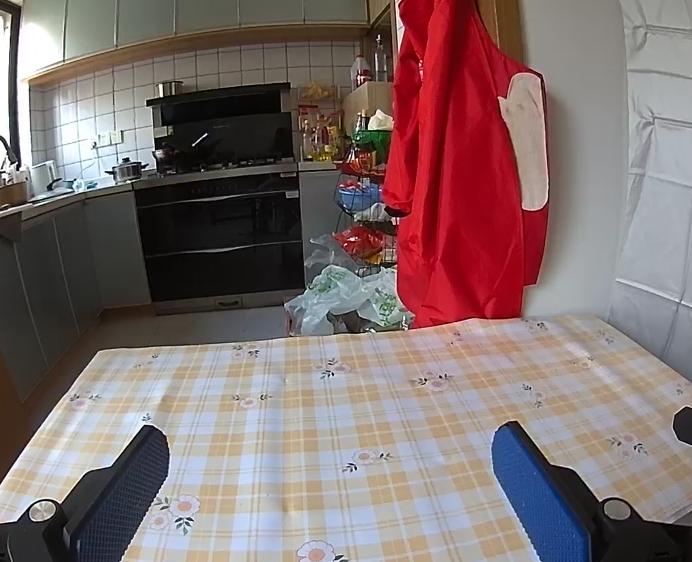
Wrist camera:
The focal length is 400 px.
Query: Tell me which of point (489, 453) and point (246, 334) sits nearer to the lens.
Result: point (489, 453)
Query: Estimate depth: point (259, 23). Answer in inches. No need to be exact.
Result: 77
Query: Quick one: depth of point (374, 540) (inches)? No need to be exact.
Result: 14
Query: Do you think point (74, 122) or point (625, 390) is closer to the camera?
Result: point (625, 390)
